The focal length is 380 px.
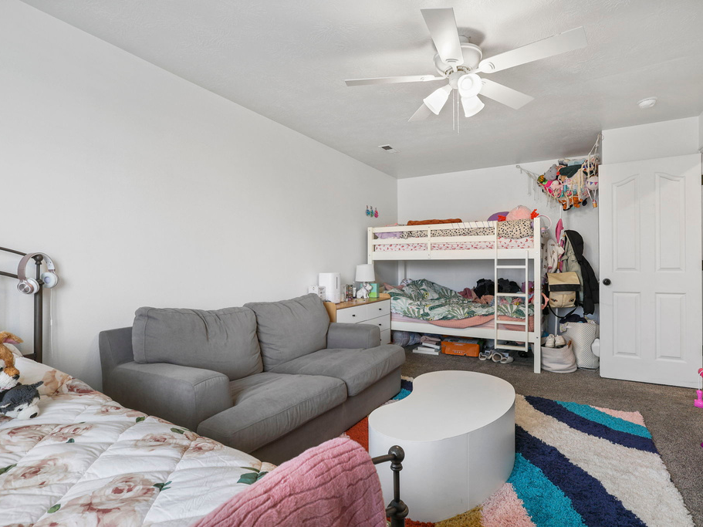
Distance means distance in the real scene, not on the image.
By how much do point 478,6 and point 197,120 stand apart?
1.98 meters

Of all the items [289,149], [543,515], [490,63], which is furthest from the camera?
[289,149]

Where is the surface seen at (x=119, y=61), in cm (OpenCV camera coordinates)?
(-138, -121, 233)

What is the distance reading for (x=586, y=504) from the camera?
1.70 meters

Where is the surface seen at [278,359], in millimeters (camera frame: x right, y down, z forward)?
(-527, 707, 2808)

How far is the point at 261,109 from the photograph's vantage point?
3184 mm

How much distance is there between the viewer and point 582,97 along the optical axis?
2.89 meters

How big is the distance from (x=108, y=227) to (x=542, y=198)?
4.65 m

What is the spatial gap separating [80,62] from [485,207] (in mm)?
4493

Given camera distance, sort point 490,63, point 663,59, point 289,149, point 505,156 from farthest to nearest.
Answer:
1. point 505,156
2. point 289,149
3. point 663,59
4. point 490,63

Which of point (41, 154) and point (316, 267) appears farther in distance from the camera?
point (316, 267)

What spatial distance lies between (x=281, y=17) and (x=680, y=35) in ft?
7.24

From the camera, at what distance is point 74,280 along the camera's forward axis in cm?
213

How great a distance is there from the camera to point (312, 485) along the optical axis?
0.74 meters

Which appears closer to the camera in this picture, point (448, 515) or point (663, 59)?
point (448, 515)

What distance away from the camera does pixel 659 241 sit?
3.30m

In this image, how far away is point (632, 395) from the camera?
306 centimetres

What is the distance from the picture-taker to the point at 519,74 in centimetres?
254

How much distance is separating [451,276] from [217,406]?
164 inches

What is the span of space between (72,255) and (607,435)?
11.0 feet

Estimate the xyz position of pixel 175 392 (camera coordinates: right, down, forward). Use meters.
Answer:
(-0.83, 0.61, 1.82)

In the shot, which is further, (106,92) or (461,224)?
(461,224)

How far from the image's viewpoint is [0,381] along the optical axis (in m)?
1.25
